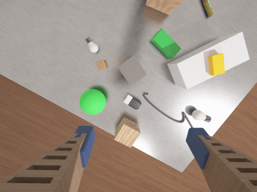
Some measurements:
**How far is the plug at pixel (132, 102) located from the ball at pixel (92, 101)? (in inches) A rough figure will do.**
4 inches.

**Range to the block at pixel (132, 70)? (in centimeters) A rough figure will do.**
27 centimeters.

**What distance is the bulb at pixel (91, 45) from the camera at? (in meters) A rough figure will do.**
0.30 meters.

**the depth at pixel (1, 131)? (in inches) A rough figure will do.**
48 inches.

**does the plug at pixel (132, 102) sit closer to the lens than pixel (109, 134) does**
Yes.

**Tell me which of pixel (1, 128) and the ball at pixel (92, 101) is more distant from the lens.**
Pixel (1, 128).

